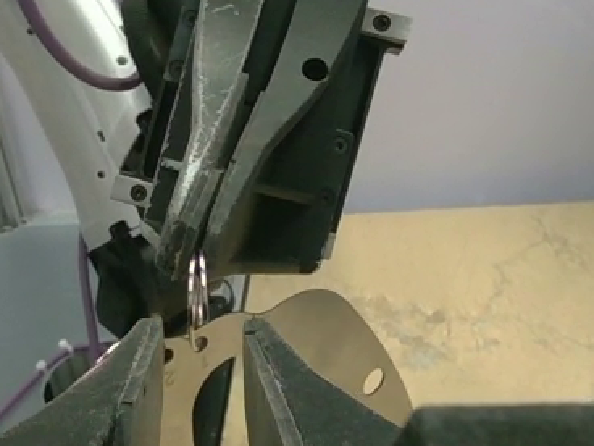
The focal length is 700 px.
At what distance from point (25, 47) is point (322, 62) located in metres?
0.306

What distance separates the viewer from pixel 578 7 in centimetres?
69.3

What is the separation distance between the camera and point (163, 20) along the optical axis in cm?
30.6

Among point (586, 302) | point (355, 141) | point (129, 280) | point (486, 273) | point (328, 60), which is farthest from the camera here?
point (486, 273)

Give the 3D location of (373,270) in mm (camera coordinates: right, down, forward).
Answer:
(70, 44, 682)

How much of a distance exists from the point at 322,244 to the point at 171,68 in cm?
7.9

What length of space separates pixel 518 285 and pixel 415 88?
0.742 ft

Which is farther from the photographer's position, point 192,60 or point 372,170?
point 372,170

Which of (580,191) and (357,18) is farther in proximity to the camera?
(580,191)

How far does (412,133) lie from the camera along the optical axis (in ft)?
2.501

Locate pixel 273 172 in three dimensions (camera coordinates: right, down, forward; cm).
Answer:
(-0.8, -1.6, 22.5)

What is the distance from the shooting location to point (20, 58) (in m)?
0.450

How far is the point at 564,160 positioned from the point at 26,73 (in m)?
0.563

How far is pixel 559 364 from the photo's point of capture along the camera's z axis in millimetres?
556

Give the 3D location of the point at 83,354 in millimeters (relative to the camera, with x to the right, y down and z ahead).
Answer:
(-183, 112, 589)

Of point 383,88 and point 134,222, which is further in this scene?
point 383,88

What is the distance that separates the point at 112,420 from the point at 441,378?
1.616ft

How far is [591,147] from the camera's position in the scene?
764 mm

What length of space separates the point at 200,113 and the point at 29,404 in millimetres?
437

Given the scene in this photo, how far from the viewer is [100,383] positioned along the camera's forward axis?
0.322ft

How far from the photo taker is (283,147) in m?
0.226

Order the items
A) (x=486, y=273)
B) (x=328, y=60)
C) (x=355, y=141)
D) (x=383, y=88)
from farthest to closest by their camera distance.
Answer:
(x=383, y=88)
(x=486, y=273)
(x=355, y=141)
(x=328, y=60)

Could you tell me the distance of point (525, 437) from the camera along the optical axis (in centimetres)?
3.7
